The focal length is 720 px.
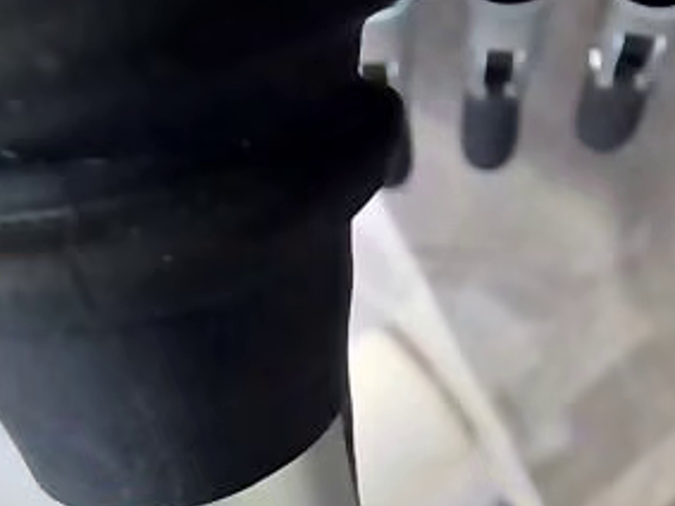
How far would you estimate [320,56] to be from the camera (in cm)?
12.0

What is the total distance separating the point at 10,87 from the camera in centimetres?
10.6

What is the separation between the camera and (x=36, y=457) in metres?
0.165

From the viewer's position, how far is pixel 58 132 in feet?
0.368

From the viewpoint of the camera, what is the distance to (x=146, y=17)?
10.4 cm
